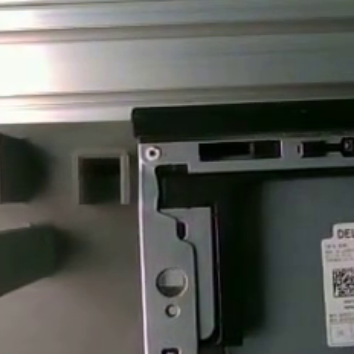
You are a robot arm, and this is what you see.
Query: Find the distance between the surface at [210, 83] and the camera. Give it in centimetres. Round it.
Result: 37 cm
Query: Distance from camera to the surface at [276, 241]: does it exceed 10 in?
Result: No
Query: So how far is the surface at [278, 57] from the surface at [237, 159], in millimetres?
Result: 184 mm
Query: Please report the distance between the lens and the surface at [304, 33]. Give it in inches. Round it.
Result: 14 in
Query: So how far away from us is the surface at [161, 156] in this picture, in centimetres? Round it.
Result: 20 cm
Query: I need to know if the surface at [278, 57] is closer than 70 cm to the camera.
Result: Yes
